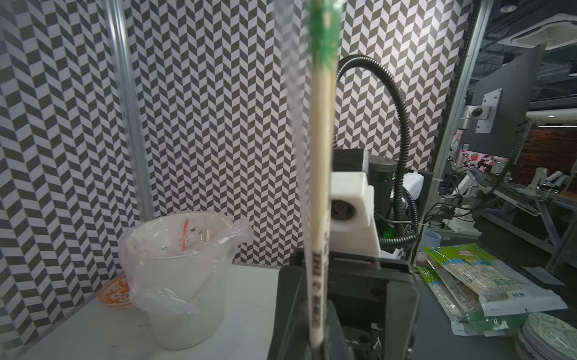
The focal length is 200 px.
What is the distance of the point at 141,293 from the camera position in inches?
14.01

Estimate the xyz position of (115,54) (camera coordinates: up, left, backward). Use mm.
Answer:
(346, 506, -536)

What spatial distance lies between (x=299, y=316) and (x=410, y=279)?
0.329ft

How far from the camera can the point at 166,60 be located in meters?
0.572

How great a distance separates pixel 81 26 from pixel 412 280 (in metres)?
0.796

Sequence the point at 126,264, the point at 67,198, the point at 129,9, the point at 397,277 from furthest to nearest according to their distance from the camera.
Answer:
the point at 129,9 > the point at 67,198 > the point at 126,264 > the point at 397,277

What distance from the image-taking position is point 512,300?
0.542 meters

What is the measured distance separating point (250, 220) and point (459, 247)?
765mm

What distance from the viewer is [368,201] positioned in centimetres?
11.9

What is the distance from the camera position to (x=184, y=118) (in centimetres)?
61.9

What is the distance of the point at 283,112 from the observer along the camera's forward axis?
619 millimetres

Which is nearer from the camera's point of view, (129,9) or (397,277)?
(397,277)

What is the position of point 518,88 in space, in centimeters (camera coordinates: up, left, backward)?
(24.3, -51.9, -49.2)

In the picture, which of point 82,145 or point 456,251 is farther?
point 456,251

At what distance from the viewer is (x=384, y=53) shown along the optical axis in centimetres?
58.2

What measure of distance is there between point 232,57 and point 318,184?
0.667 meters

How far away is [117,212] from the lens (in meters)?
0.605

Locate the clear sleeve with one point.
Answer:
(295, 125)
